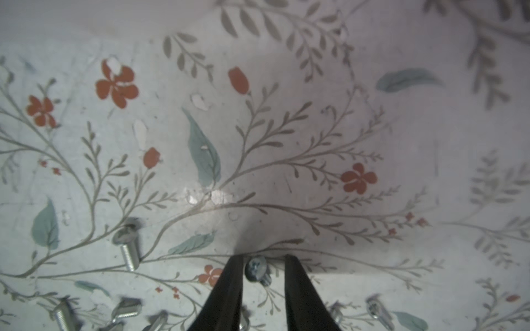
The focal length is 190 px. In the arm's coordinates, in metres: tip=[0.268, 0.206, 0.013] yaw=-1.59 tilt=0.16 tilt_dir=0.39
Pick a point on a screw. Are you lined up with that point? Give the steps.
Screw: pixel (124, 239)
Where the gripper would land: (263, 267)
Offset right in the image ≈ -0.066 m
Offset up in the image ≈ 0.018 m
Image right, in the arm's axes = (cos(yaw), sin(yaw)) = (cos(-1.59), sin(-1.59)) = (-0.019, -1.000)
Image up, in the arm's axes = (-sin(yaw), cos(yaw)) = (1.000, -0.019)
Move = offset right × image right + offset up × image up = -0.066 × (-0.019, -1.000) + 0.018 × (1.000, -0.019) = (0.019, 0.066) m
New position = tip + move = (0.268, 0.206) + (0.019, 0.066) = (0.287, 0.272) m
Length of the move = √(0.019² + 0.066²) = 0.069 m
Lined up (within 0.02 m)? 0.069 ≥ 0.02, so no
